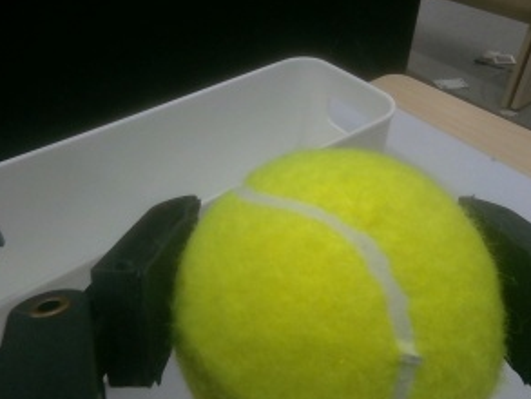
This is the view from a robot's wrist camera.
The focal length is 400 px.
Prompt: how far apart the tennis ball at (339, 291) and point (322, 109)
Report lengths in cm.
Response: I get 25.5 cm.

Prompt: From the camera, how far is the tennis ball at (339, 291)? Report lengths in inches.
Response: Around 1.9 in.

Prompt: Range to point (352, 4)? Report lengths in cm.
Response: Somewhere near 109.7 cm.

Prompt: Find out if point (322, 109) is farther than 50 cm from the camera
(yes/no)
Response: No

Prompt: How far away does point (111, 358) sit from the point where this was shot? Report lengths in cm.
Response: Point (111, 358) sits about 5.7 cm away.

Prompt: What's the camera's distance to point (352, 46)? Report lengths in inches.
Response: 47.5 in or so.

